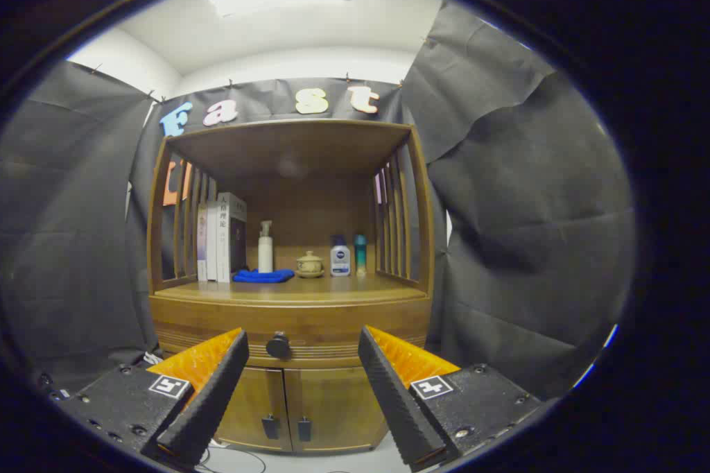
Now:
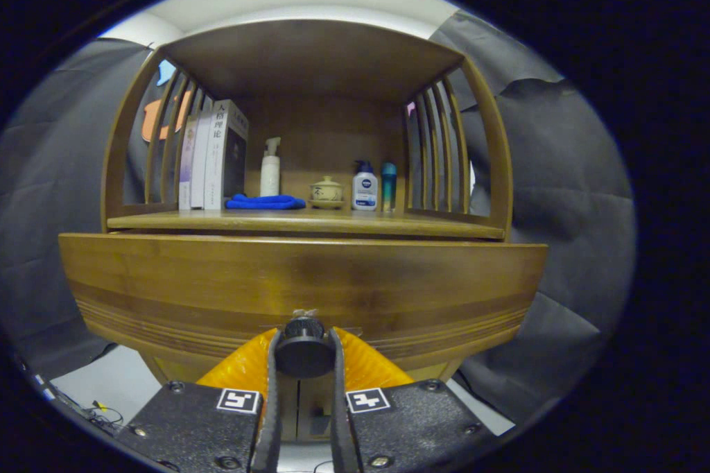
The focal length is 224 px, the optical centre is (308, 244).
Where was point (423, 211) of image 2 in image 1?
[384, 274]
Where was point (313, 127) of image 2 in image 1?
[297, 208]
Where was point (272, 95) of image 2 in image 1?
[263, 178]
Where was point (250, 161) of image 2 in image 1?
[249, 238]
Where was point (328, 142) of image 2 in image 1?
[309, 221]
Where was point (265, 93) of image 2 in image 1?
[258, 177]
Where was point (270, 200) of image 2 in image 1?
[266, 276]
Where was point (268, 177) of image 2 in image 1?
[264, 254]
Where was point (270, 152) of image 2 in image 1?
[264, 233]
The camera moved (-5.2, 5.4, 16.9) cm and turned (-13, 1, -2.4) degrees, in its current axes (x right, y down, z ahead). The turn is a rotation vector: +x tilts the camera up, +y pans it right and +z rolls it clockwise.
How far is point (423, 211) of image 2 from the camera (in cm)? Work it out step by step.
Same point in image 1: (384, 274)
Lens distortion: too large to triangulate
Estimated depth ≈ 45.9 cm
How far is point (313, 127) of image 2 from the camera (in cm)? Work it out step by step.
Same point in image 1: (297, 208)
Lens distortion: too large to triangulate
Estimated depth ≈ 51.5 cm
